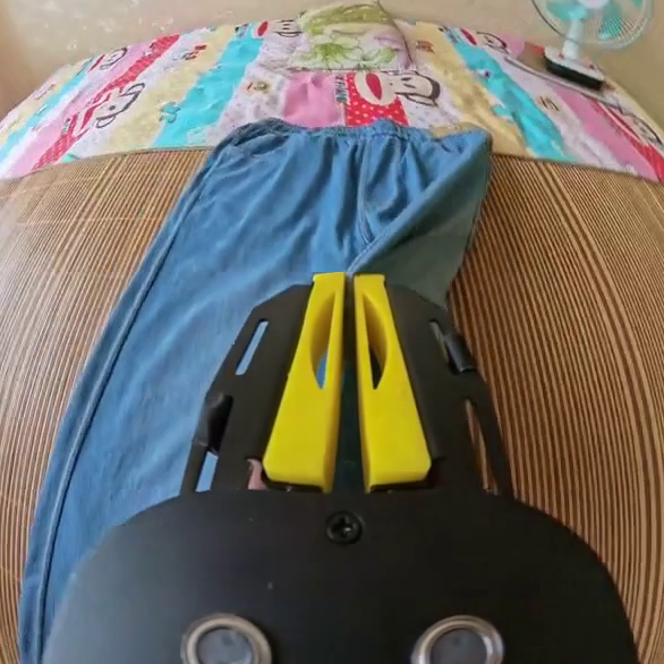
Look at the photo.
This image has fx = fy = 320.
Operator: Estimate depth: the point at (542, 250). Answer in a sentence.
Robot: It's about 34.2 centimeters away.
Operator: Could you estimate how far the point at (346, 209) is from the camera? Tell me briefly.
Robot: 32.2 centimeters from the camera.
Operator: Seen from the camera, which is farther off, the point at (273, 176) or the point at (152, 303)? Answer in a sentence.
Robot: The point at (273, 176) is the more distant one.
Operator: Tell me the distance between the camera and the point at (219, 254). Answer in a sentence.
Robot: It's 30.4 centimeters away.
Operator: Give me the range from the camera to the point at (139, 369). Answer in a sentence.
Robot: It's about 26.4 centimeters away.
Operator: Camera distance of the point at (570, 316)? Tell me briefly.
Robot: Approximately 30.6 centimeters.
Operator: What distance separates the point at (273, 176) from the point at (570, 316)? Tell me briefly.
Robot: 38.7 centimeters or so.
